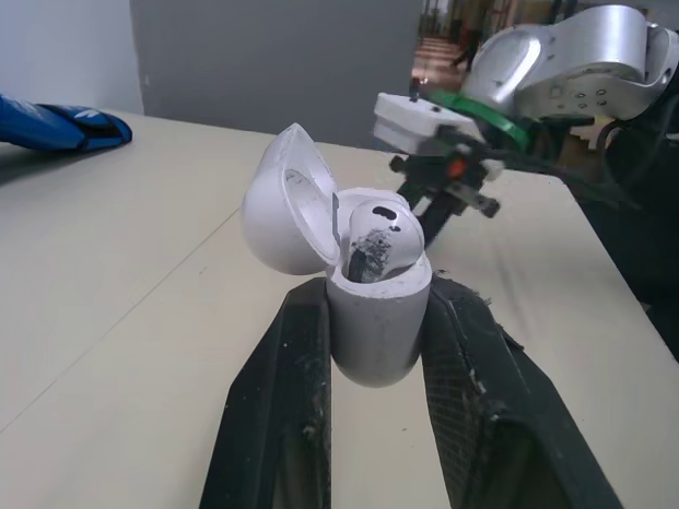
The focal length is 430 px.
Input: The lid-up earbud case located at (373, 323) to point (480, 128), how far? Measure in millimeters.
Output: 253
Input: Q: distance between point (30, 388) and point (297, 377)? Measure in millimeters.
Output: 258
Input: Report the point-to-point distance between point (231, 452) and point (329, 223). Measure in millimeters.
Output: 44
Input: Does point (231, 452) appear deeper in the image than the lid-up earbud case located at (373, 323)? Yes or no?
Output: No
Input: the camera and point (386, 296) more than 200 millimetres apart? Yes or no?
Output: No
